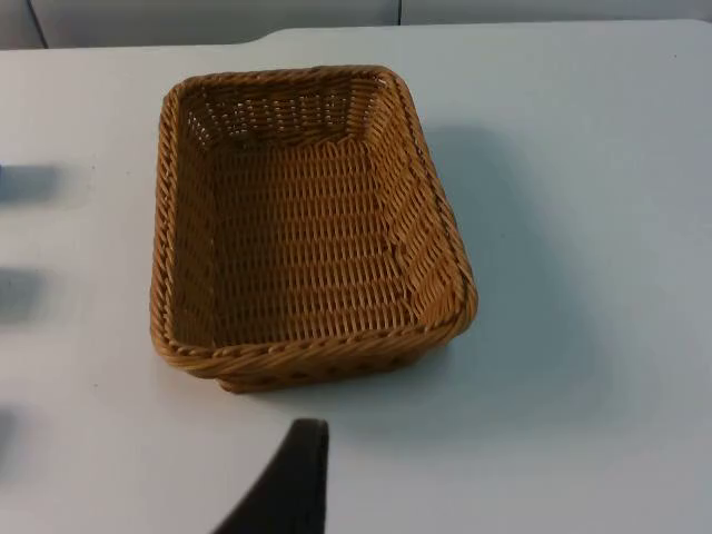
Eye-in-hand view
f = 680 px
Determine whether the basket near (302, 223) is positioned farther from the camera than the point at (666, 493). yep
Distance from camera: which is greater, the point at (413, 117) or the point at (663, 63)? the point at (663, 63)
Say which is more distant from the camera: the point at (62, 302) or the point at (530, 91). the point at (530, 91)
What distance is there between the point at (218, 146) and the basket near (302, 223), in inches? 4.6 inches
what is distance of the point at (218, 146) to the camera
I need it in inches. 22.9 inches
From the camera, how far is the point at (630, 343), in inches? 18.1 inches
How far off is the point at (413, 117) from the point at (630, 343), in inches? 8.8 inches
